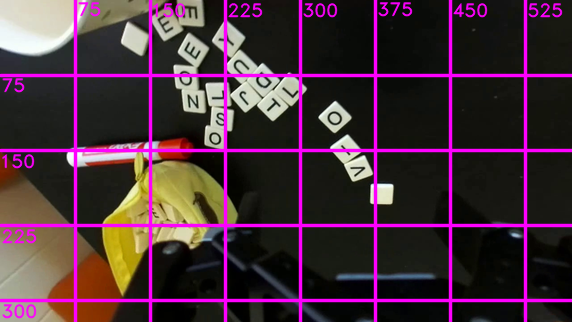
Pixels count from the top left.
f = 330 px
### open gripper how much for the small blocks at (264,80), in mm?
19 mm

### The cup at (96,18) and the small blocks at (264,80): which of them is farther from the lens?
the small blocks

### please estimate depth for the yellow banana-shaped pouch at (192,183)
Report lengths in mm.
276 mm

